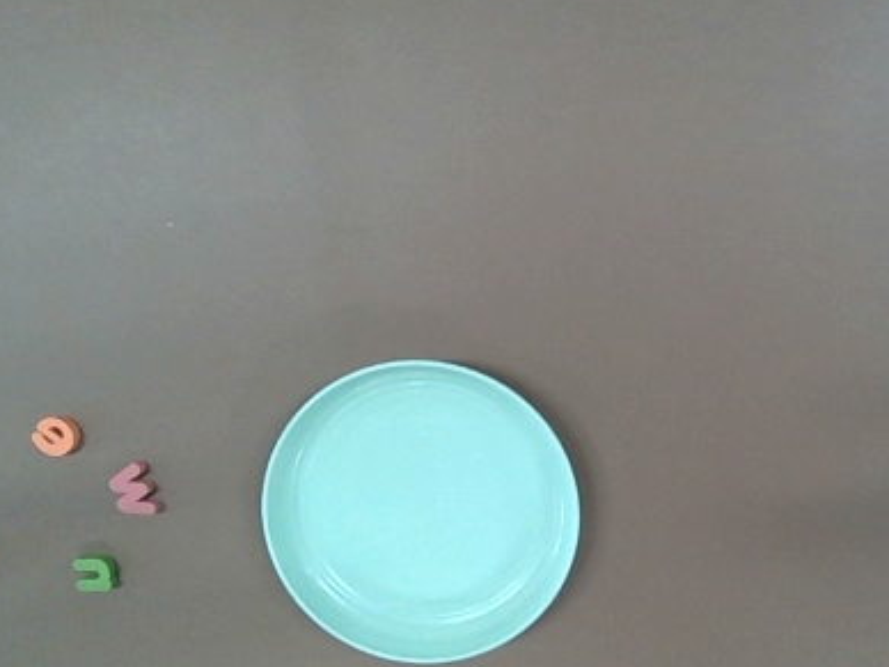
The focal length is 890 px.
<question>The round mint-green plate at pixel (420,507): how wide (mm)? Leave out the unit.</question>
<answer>198</answer>
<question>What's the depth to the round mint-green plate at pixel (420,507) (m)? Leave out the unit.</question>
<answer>0.575</answer>
